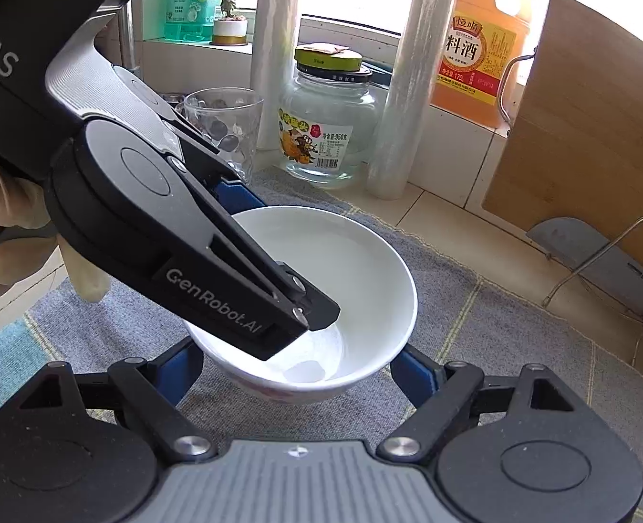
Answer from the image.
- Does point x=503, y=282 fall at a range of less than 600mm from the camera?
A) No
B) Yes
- B) Yes
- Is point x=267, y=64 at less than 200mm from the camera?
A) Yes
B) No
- B) No
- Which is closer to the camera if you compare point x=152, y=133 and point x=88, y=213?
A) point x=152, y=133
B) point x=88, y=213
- B) point x=88, y=213
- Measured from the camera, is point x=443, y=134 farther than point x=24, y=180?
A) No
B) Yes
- B) Yes
